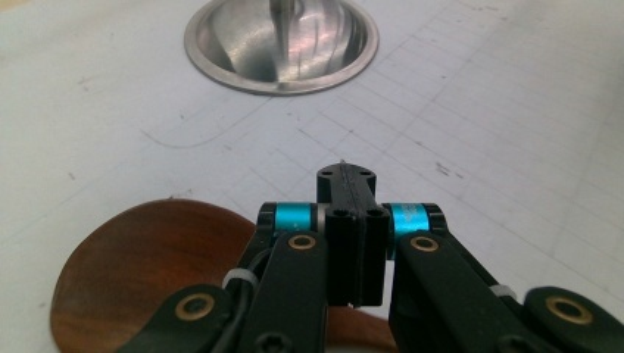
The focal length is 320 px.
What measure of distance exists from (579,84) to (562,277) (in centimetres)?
15.9

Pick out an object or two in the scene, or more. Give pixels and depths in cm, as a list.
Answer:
- bowl [147,271]: 13.4 cm

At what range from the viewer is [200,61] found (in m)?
0.22

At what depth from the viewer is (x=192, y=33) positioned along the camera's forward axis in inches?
9.50

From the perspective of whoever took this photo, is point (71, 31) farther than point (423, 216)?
Yes

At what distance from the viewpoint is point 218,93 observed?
0.21 meters

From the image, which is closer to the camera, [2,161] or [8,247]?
[8,247]

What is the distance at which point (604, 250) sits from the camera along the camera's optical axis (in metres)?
0.16

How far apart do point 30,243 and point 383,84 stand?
8.54 inches

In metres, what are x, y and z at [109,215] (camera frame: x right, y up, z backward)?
(-0.100, -0.019, -0.157)

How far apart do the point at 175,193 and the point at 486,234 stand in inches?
6.26

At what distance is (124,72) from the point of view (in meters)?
0.22

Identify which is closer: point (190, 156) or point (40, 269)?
point (40, 269)

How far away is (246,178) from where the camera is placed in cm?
17.3

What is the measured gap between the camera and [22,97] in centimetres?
20.1

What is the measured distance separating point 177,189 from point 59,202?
0.06 m

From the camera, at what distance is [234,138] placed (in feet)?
0.62

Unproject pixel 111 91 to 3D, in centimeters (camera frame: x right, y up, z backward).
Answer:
(-13.2, 5.5, -20.8)
